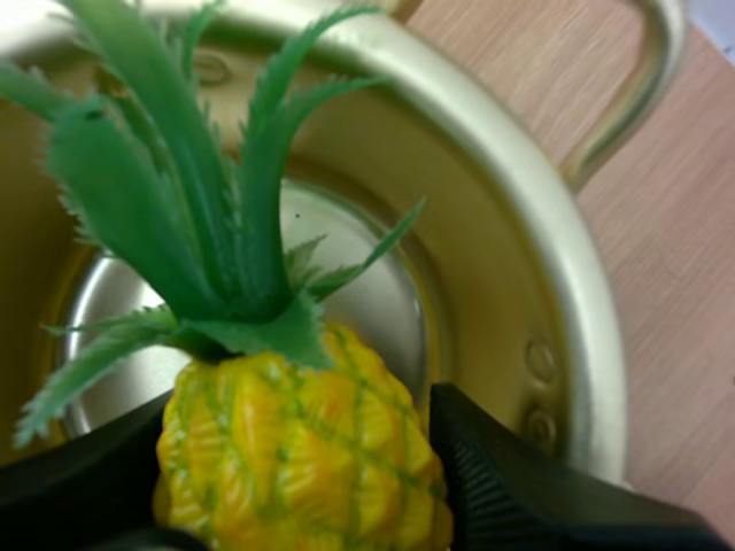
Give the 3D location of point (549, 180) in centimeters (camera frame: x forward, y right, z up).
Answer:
(8.4, 3.4, 1.9)

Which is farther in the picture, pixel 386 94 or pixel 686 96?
pixel 686 96

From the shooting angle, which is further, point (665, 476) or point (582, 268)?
point (665, 476)

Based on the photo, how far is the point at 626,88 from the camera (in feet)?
0.540

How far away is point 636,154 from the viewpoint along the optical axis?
0.538 ft

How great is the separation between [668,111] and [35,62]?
195 millimetres

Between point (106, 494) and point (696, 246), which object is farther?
point (696, 246)

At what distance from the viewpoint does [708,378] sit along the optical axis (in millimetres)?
163

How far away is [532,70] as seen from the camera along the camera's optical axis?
162mm

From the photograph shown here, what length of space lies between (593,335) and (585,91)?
12.0cm

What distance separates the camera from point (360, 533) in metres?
0.073

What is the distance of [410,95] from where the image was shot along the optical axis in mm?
86

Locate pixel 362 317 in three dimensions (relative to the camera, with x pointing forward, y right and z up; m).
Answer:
(0.154, -0.003, -0.013)

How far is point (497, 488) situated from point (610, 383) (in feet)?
0.103

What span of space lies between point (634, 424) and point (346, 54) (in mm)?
158

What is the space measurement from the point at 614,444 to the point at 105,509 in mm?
92

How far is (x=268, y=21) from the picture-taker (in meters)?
0.083

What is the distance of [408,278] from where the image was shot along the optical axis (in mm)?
154

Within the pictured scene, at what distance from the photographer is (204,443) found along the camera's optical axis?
76mm

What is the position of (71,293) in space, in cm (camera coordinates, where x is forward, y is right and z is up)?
(14.5, -9.8, -0.4)

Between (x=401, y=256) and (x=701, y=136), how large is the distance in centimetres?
12.4
